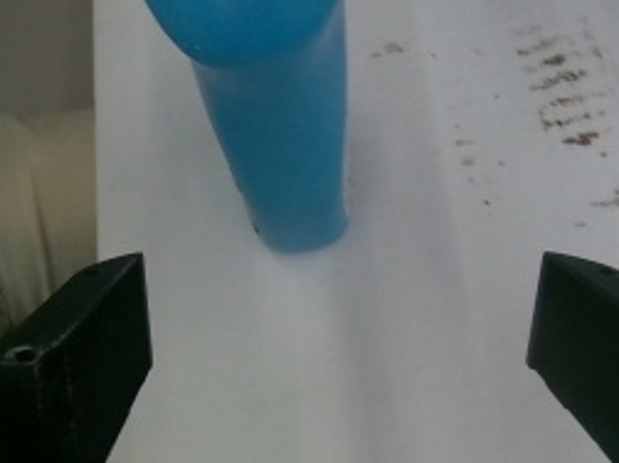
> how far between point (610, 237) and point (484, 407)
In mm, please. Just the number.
95
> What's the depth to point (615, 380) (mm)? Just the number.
81
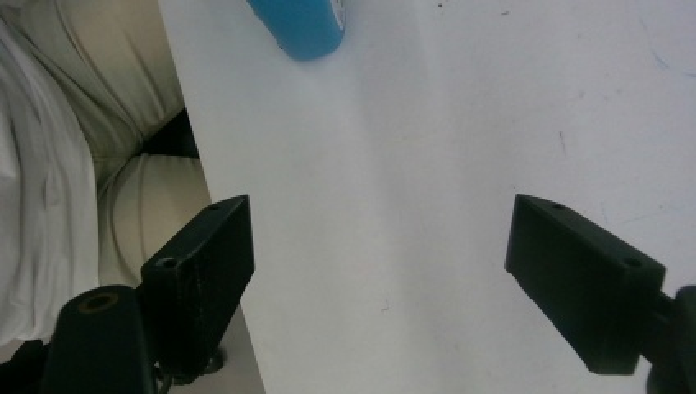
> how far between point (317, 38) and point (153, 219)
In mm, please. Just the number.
281
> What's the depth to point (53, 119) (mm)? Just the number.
343
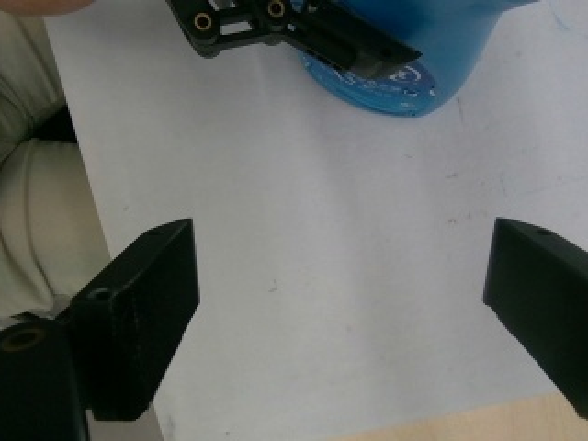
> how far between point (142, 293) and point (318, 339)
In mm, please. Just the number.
190
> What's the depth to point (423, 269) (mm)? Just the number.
240
